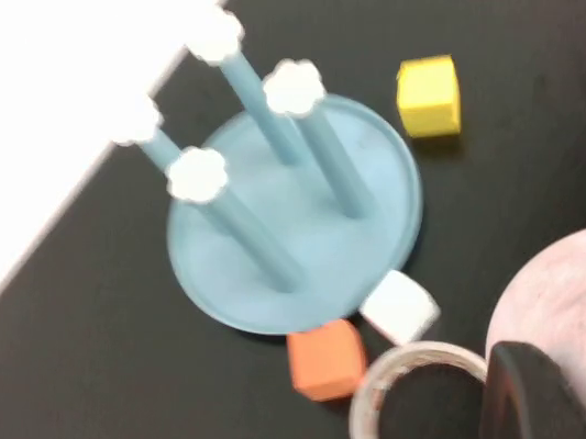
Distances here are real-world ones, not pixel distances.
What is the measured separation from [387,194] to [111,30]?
26.2cm

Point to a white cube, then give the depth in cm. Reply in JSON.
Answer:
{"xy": [398, 307], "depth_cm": 39.6}

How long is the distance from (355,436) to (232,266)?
163mm

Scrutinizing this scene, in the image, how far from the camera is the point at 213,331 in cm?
45.8

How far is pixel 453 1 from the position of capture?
536 mm

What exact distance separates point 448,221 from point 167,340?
0.208 meters

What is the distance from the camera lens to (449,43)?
1.699 feet

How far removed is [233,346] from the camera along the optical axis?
44.7cm

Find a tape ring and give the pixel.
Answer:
(404, 394)

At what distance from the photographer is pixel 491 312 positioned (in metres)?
0.402

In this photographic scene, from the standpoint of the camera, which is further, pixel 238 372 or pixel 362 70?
pixel 362 70

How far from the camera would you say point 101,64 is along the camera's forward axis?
0.549 metres

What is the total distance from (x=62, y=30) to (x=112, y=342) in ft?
0.779

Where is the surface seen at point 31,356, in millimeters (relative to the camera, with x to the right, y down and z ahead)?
(-188, 99, 486)

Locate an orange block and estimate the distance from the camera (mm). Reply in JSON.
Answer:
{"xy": [327, 359], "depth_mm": 389}

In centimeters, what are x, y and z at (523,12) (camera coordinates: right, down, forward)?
(17.4, -15.6, 50.9)

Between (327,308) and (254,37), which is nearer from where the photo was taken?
(327,308)

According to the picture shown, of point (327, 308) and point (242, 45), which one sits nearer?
point (327, 308)

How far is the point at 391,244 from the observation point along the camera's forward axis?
1.478ft

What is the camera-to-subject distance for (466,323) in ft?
1.325
